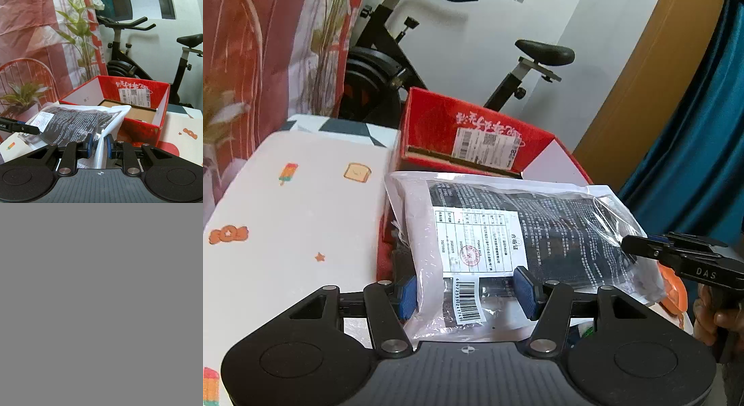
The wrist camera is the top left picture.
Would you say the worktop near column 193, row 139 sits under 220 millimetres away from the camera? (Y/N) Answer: N
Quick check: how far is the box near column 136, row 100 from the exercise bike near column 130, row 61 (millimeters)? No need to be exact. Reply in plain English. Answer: roughly 623 millimetres
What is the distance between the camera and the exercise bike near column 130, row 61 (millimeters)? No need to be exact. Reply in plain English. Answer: Roughly 958 millimetres.
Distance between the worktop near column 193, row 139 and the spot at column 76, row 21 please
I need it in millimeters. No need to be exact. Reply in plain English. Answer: I'd say 873 millimetres.
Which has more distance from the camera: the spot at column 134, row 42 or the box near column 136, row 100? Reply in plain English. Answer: The spot at column 134, row 42 is farther.
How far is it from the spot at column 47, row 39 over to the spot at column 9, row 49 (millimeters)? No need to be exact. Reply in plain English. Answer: approx 212 millimetres
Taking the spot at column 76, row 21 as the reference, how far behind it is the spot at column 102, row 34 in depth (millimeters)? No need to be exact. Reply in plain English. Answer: Around 560 millimetres, I think.
